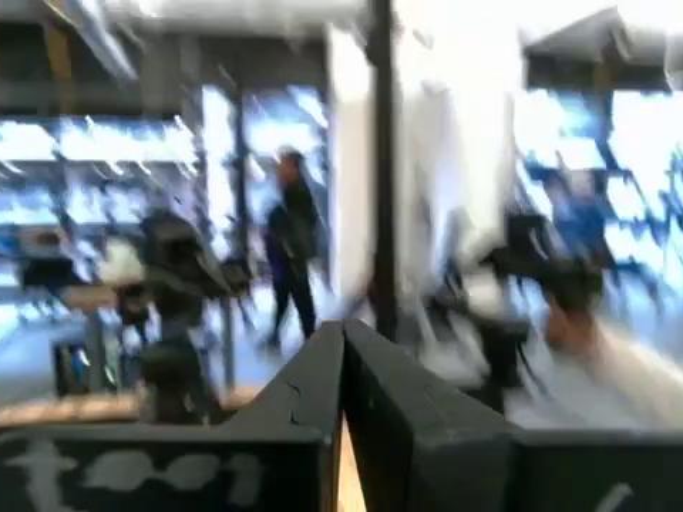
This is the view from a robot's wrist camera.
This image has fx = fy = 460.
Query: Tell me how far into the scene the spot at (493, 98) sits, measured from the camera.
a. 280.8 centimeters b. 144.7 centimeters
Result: a. 280.8 centimeters
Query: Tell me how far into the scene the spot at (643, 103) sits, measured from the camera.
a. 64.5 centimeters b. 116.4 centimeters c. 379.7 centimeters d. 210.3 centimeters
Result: c. 379.7 centimeters
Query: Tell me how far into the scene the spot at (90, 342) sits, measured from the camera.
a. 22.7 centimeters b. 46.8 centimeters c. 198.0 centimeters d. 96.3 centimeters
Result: c. 198.0 centimeters
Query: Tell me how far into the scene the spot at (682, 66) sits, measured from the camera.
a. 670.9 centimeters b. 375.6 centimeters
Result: b. 375.6 centimeters
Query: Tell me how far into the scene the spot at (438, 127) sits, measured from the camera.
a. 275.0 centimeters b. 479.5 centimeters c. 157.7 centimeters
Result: a. 275.0 centimeters
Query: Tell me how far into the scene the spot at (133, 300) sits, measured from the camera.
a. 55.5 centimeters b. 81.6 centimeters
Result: a. 55.5 centimeters
